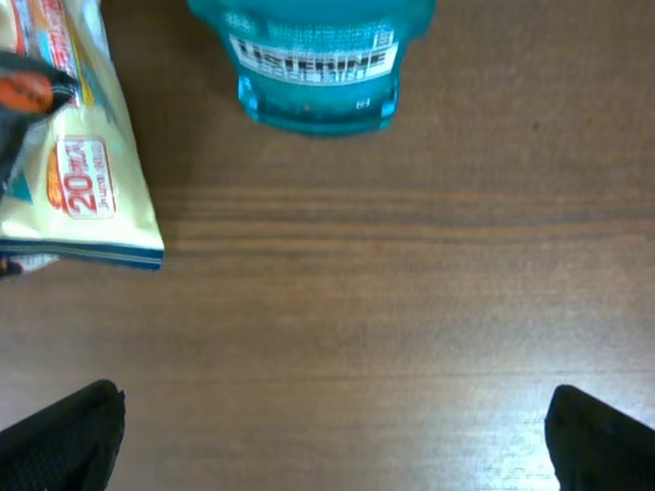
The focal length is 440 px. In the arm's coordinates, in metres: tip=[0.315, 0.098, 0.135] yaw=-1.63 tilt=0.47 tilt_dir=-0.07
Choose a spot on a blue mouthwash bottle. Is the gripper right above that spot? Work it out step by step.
Blue mouthwash bottle: pixel (317, 49)
Going straight down, the gripper lands at: (332, 319)
Error right in the picture ≈ -0.005 m
Error up in the picture ≈ 0.097 m
Picture right, in the arm's axes = (cos(yaw), sin(yaw)) = (cos(-1.63), sin(-1.63)) = (-0.059, -0.998)
Picture up, in the arm's axes = (-sin(yaw), cos(yaw)) = (0.998, -0.059)
Move = error right · picture right + error up · picture up = -0.005 · (-0.059, -0.998) + 0.097 · (0.998, -0.059) = (0.097, -0.001) m
Target = tip + move = (0.315, 0.098) + (0.097, -0.001) = (0.412, 0.097) m
Distance to move = √(0.097² + (-0.001)²) = 0.097 m
Lined up (within 0.02 m)? 0.097 ≥ 0.02, so no
